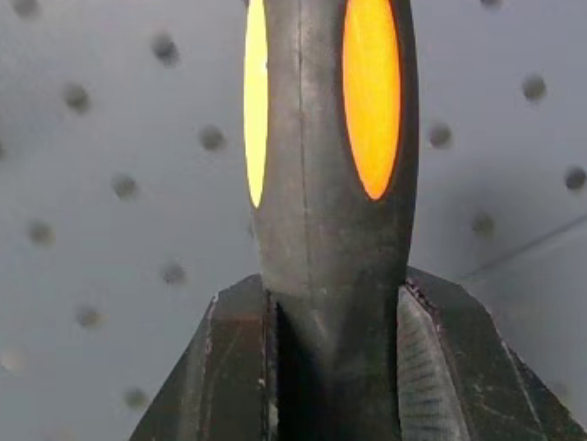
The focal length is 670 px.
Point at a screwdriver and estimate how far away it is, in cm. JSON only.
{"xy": [330, 148], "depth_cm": 8.2}
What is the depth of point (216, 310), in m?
0.083
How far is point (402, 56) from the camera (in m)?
0.086
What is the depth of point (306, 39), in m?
0.083
